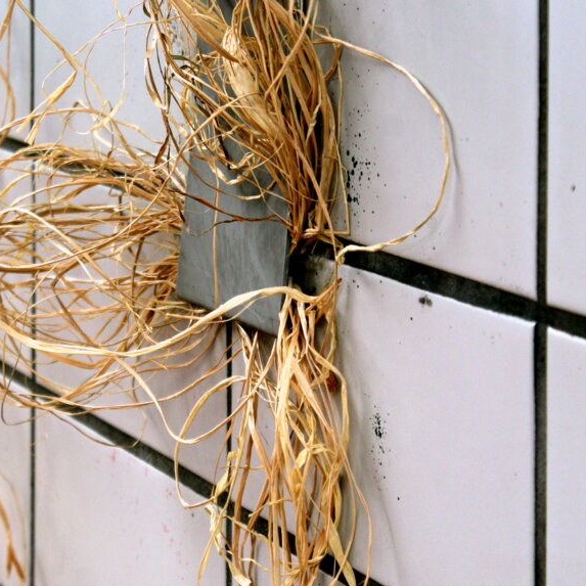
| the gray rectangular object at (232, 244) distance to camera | 102.7 centimeters |
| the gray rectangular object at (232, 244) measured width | 6.9 centimeters |
